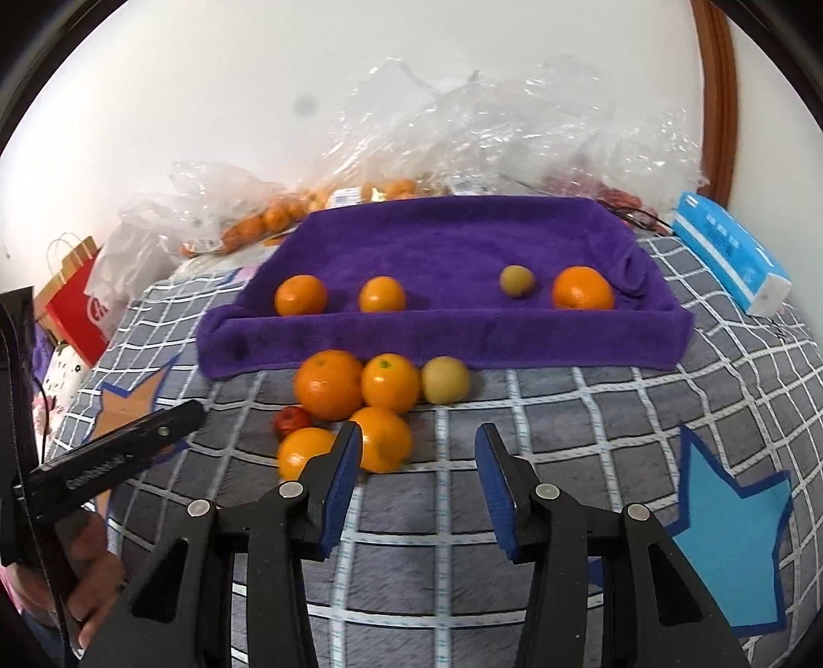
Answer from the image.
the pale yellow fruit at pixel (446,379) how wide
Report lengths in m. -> 0.027 meters
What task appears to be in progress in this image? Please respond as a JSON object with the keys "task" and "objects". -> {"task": "moving or sorting fruit between the table and a purple cloth-covered tray", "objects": ["orange fruits", "yellowish-green fruits", "small red fruit", "purple cloth-covered tray"]}
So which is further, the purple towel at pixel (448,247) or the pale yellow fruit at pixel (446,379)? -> the purple towel
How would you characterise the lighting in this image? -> Bright, fairly even indoor lighting
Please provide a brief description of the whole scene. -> A two-jawed black gripper with blue inner pads faces a cluster of round fruits on a grey cloth patterned with white lines and stars. Behind the cluster is a purple cloth-covered tray holding four more fruits, with clear plastic bags of fruit, a blue box and a white wall in the background. A hand and another black device are visible at the left.
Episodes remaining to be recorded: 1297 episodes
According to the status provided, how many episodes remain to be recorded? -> 1297 episodes
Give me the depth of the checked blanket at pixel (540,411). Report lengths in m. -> 0.164 meters
